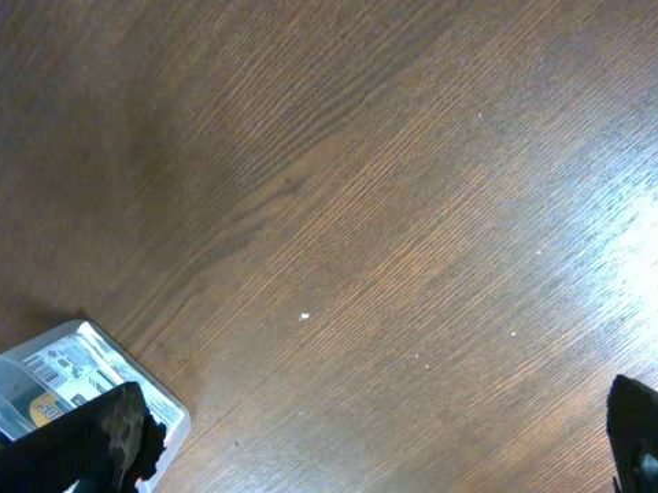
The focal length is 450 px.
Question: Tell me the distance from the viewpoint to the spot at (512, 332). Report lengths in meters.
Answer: approximately 0.276 meters

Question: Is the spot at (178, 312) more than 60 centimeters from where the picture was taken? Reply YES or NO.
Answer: NO

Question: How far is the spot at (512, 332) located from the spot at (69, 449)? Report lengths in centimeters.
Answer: approximately 26.0 centimeters

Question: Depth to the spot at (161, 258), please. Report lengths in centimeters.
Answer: approximately 29.9 centimeters

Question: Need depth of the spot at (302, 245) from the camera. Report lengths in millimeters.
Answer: approximately 283 millimeters

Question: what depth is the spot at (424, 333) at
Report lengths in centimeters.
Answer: approximately 28.5 centimeters

